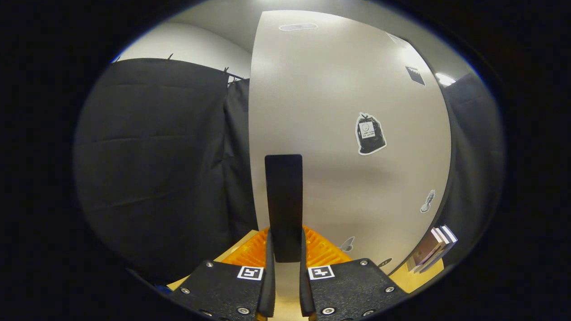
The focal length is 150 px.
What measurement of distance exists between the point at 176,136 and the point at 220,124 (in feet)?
1.242

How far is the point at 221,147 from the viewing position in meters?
1.034

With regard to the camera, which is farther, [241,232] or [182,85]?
[241,232]

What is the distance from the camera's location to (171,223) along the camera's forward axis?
0.650 metres

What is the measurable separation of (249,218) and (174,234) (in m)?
0.596

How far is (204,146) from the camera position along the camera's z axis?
959 mm

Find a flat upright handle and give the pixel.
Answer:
(283, 205)

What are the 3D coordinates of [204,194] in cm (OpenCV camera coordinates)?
(-57.8, 26.5, 91.0)

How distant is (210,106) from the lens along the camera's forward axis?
986 mm

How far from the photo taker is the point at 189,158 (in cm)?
84.5

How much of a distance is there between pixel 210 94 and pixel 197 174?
727 millimetres

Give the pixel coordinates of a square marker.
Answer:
[250, 272]

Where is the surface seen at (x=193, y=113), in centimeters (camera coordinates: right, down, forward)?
(-65.5, -38.8, 86.2)

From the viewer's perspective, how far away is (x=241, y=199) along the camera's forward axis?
102.2cm

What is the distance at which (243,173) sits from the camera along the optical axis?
102.2cm

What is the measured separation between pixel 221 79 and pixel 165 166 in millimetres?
968

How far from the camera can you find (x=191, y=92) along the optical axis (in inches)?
32.09
